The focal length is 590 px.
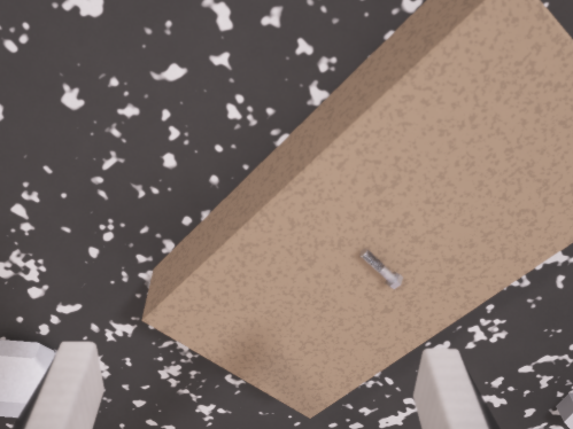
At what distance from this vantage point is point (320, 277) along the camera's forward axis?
0.600 feet

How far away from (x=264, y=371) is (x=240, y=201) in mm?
64

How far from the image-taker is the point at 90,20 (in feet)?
0.53

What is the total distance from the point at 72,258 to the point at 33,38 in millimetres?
81

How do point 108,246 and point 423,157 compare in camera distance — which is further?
point 108,246

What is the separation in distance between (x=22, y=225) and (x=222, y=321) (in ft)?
0.26

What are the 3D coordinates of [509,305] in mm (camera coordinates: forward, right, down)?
(232, 86, 35)

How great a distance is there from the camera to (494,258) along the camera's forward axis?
0.595ft

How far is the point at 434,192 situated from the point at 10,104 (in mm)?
129

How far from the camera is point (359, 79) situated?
16.7 cm

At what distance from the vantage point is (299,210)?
0.17 m

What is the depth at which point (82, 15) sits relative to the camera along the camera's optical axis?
16.2 cm

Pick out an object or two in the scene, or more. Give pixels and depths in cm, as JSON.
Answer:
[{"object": "bolt", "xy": [381, 268], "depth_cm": 17.7}, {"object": "plug", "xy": [14, 374], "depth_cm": 22.5}, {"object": "box", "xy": [408, 182], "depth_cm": 16.5}]

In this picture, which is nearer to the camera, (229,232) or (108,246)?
(229,232)

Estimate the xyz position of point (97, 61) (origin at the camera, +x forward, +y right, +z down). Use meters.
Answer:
(0.170, -0.056, -0.045)

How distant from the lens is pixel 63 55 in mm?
168

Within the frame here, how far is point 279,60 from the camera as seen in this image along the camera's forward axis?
0.17 metres
